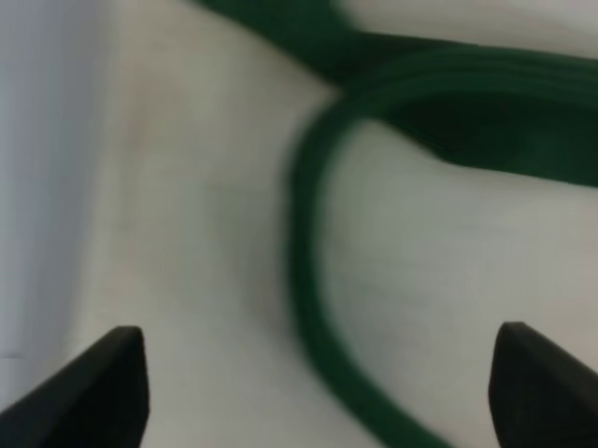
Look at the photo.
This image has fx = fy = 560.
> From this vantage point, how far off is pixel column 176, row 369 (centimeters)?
25.5
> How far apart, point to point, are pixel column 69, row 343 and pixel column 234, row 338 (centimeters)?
7.3
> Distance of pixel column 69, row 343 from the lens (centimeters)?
25.4
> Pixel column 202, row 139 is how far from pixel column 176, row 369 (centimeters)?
10.3
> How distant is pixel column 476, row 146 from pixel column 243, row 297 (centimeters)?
11.8
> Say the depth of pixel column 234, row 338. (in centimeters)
25.2
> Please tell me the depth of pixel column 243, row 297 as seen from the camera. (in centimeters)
24.9
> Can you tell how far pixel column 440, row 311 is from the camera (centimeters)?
25.0
